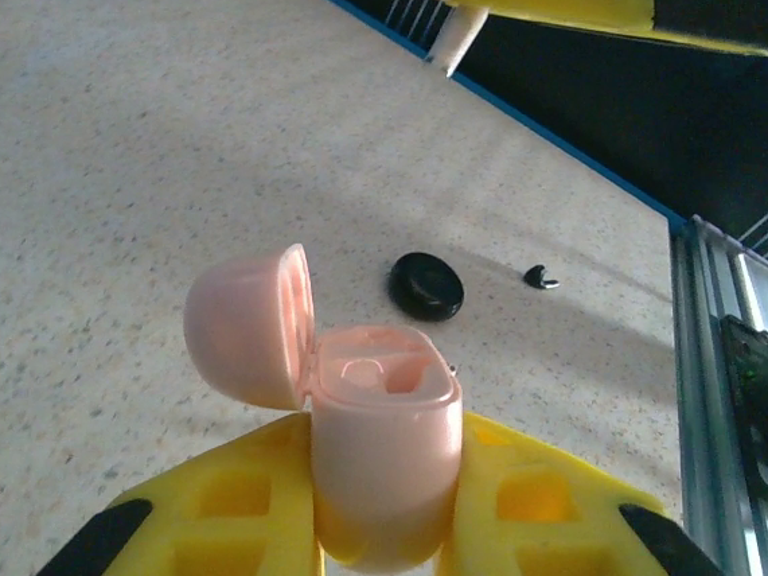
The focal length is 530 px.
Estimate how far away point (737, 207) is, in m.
0.633
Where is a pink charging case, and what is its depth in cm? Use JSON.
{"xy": [385, 394], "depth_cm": 6.5}
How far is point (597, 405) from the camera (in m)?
0.335
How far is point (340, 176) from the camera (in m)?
0.399
